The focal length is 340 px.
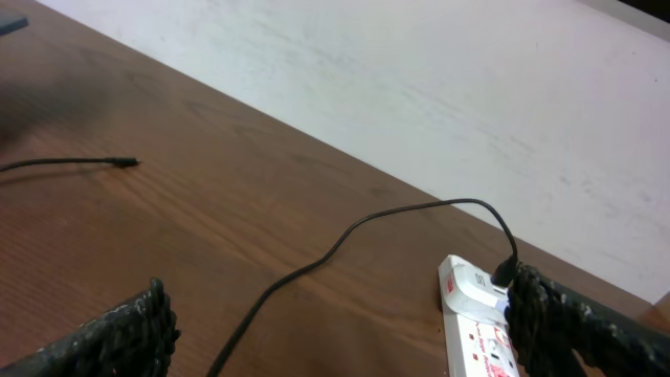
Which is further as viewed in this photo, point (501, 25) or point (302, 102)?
point (302, 102)

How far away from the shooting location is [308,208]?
0.43m

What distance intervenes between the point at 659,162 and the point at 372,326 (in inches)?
21.24

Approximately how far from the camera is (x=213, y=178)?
409 mm

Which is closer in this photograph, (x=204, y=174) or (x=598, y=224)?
(x=204, y=174)

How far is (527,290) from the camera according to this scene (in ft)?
0.28

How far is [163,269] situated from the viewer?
0.28 meters

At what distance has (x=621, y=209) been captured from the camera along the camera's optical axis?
0.56 meters

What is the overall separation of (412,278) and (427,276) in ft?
0.08

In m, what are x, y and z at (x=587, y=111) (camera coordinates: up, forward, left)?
(0.115, 0.515, -0.392)

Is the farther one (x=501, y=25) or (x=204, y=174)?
(x=501, y=25)

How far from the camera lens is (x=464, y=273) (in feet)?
1.14

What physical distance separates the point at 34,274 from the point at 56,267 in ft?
0.04

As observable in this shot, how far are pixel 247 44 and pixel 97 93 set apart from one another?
0.24 meters

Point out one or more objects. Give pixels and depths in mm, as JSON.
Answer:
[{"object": "strip", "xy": [476, 325], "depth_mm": 335}, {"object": "black plug", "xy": [505, 274], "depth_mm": 340}]

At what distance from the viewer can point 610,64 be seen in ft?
1.59

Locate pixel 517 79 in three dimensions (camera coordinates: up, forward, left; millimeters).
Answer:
(166, 519, -286)

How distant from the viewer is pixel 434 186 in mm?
623
